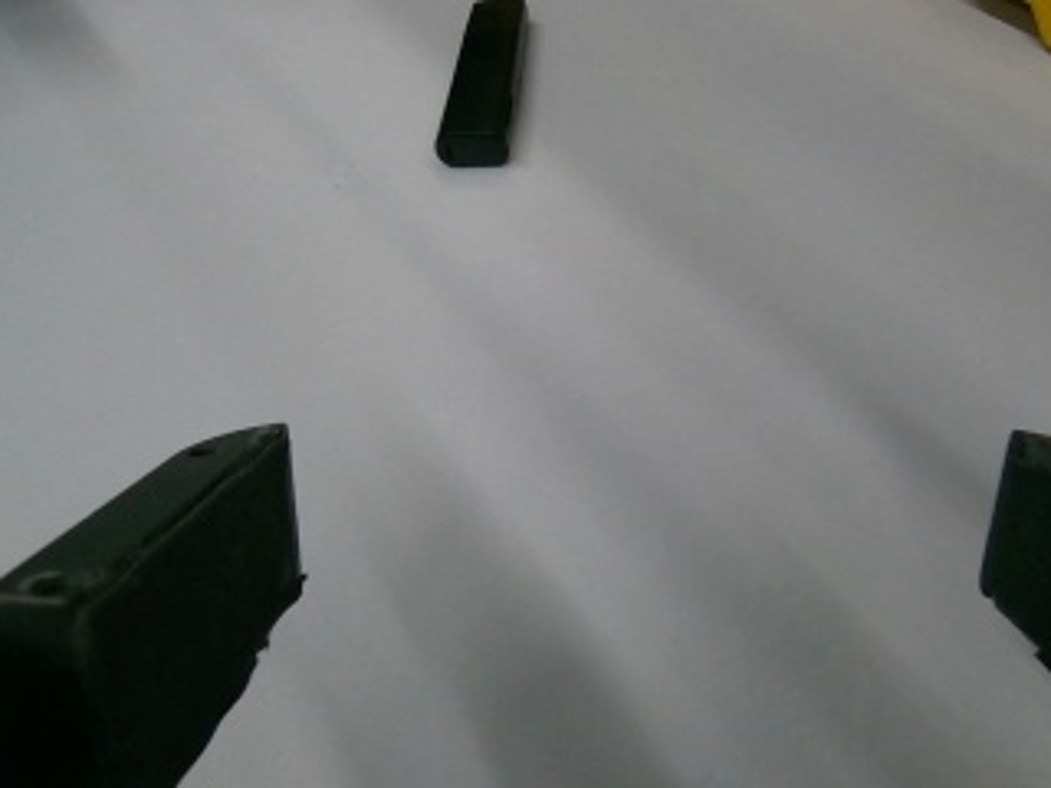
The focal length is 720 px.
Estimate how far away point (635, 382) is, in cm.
14.7
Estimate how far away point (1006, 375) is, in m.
0.14
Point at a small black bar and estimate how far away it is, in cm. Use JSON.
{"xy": [474, 132], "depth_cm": 17.6}
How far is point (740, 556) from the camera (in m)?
0.13
